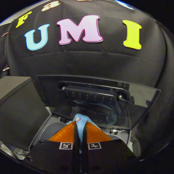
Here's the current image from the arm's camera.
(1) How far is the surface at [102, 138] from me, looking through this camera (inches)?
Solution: Roughly 3.0 in from the viewpoint.
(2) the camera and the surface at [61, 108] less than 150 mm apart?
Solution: No
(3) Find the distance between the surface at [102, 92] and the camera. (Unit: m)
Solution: About 0.174 m from the camera.
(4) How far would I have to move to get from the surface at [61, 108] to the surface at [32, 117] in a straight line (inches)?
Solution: Approximately 5.7 in.
